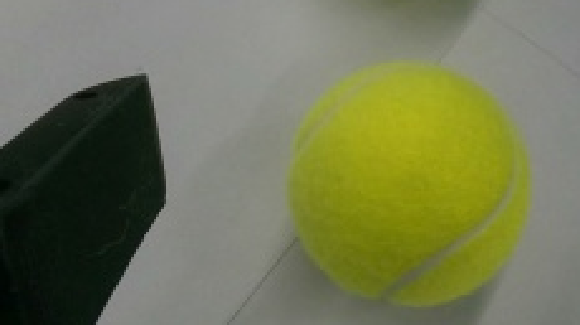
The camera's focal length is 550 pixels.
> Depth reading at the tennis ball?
Estimated at 4.9 inches.
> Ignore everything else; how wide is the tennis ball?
About 2.4 inches across.
